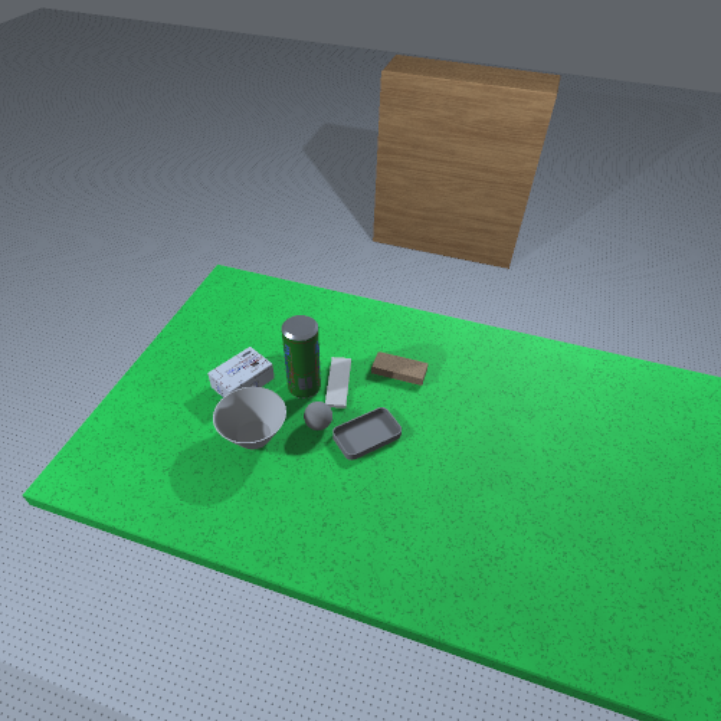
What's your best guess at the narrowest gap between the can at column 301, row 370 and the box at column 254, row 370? ~2.7 cm.
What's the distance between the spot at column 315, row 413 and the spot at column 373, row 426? ~9.4 cm.
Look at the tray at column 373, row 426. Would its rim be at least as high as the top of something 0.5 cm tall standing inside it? Yes.
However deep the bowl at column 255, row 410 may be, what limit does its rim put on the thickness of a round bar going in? ~10.0 cm.
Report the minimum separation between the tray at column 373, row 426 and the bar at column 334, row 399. ~3.3 cm.
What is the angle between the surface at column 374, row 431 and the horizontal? ~0 deg.
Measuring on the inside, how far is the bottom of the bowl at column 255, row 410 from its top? ~4.9 cm.
